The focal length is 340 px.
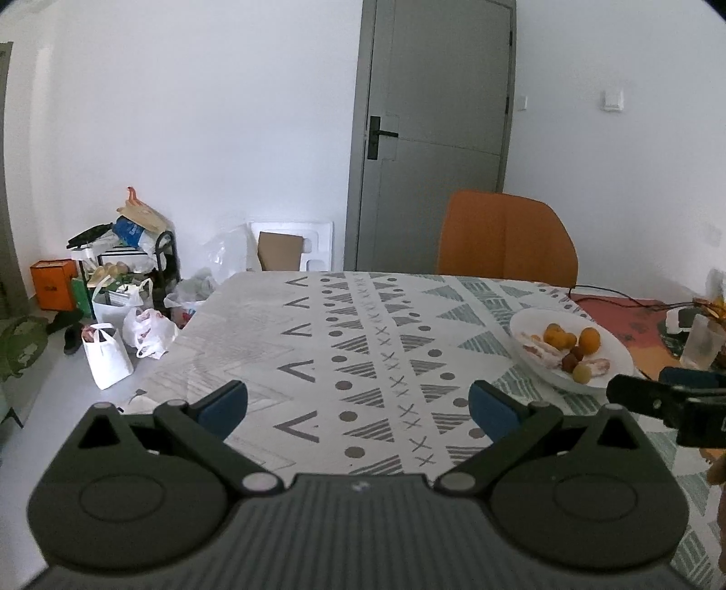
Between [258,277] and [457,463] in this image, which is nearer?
[457,463]

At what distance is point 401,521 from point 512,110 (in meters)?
2.033

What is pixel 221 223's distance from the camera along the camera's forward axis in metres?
1.706

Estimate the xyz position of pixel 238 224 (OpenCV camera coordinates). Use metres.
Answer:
(-0.664, -0.429, 1.722)

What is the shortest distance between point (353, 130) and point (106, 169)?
4.798 ft

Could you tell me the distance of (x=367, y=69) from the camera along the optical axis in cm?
140.6

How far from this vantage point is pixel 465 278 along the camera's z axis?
661 mm

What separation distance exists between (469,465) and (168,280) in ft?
6.411

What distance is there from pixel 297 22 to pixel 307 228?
3.766ft

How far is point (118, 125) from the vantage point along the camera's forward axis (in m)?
1.348

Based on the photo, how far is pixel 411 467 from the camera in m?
0.269

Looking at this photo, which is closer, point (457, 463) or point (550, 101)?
point (457, 463)

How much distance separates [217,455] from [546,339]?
476 mm

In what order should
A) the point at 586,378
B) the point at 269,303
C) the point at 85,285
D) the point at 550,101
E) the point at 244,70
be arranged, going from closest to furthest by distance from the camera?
1. the point at 586,378
2. the point at 269,303
3. the point at 550,101
4. the point at 244,70
5. the point at 85,285

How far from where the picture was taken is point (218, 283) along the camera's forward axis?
5.371 ft

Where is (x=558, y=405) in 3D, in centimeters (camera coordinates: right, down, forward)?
(23.7, 12.2, 34.0)

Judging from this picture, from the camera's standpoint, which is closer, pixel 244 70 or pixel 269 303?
pixel 269 303

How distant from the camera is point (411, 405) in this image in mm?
342

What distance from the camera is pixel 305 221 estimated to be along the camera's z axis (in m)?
1.757

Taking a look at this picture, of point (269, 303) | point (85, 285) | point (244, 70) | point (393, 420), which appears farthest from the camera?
point (85, 285)

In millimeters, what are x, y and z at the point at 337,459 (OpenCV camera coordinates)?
(-20, 136, 272)

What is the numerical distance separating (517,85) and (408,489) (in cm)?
204.2

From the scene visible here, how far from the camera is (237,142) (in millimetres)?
1523
